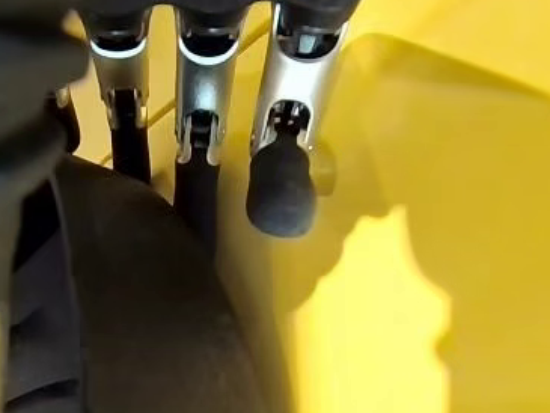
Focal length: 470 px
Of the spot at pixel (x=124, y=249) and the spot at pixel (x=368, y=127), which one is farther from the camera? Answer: the spot at pixel (x=368, y=127)
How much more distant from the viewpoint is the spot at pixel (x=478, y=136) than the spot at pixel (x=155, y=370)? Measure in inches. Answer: 1.1 in
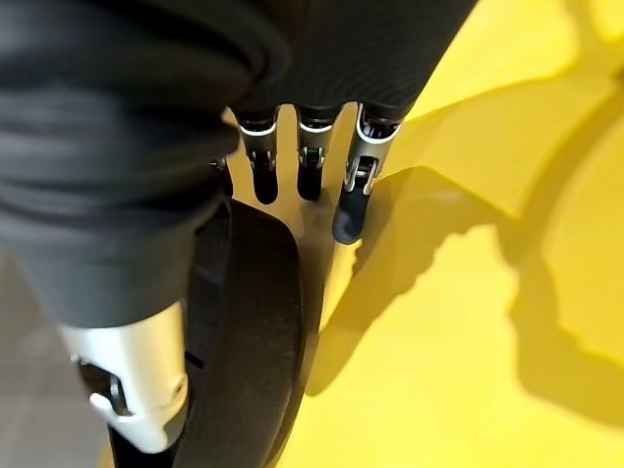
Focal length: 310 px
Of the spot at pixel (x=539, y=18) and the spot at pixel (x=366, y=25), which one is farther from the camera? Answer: the spot at pixel (x=539, y=18)
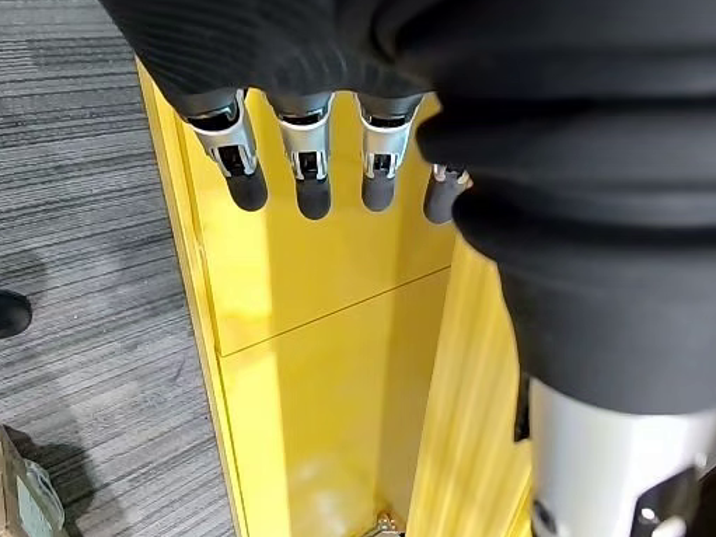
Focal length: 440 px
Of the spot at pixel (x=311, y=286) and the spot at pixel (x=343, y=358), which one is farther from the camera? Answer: the spot at pixel (x=343, y=358)
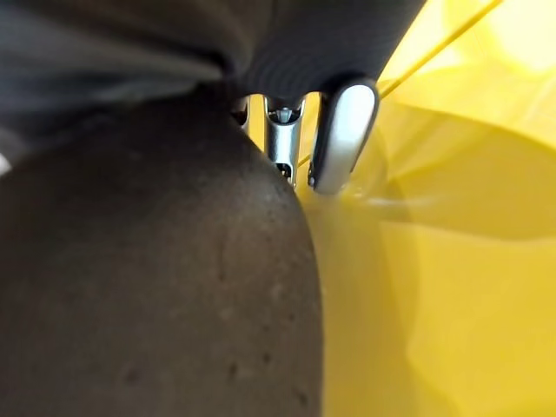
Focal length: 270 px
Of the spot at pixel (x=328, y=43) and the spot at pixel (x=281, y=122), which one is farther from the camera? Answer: the spot at pixel (x=281, y=122)
